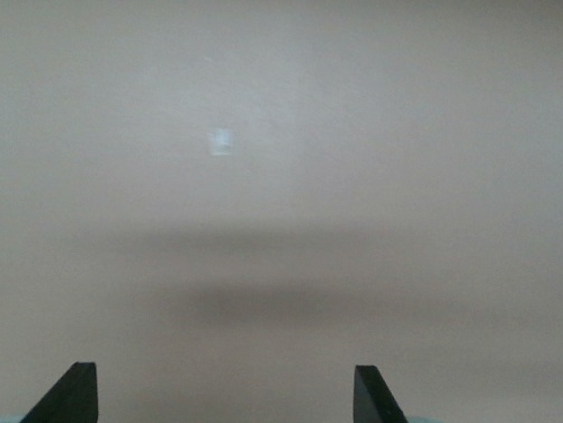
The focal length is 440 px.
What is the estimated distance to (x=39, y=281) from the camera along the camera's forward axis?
50.2 cm

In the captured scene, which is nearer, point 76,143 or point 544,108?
point 76,143

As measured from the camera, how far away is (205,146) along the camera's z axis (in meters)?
0.492

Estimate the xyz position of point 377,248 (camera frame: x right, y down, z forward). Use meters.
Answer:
(0.113, 0.044, 0.526)

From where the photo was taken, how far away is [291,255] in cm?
52.0

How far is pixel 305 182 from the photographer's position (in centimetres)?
50.8

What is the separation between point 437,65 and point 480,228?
19.6cm

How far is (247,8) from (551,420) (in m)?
0.621

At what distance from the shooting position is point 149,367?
52.5 centimetres

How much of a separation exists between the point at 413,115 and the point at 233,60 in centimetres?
21.3

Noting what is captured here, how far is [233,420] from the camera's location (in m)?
0.539

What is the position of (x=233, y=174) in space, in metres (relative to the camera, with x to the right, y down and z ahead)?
(-0.056, -0.043, 0.500)

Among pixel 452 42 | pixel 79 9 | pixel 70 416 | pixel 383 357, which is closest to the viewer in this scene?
pixel 70 416

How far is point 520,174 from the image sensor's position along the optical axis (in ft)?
1.721

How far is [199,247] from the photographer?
0.511 meters

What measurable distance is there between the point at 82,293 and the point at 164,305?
99mm

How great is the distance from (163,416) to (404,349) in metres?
0.309

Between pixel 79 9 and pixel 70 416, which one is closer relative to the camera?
pixel 70 416

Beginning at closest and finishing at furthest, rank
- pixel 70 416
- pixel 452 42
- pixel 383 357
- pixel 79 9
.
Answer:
pixel 70 416
pixel 79 9
pixel 452 42
pixel 383 357

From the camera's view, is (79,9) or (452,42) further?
(452,42)

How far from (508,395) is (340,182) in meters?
0.345

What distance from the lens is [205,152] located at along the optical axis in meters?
0.494

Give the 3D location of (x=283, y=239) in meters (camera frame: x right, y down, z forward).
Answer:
(0.001, 0.033, 0.517)
